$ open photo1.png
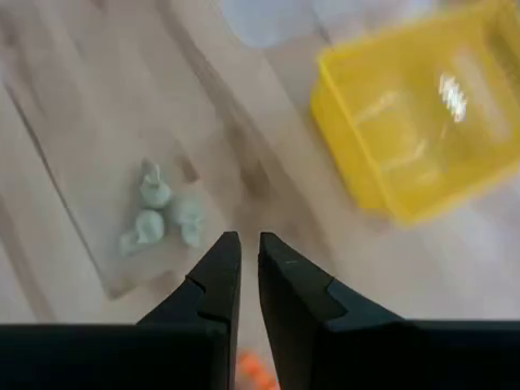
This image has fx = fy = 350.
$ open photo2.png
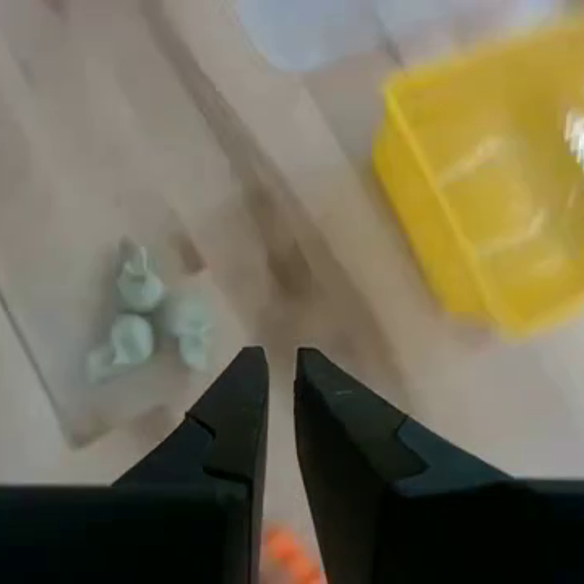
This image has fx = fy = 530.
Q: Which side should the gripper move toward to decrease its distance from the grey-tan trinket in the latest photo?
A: left
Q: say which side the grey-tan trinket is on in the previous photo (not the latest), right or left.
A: left
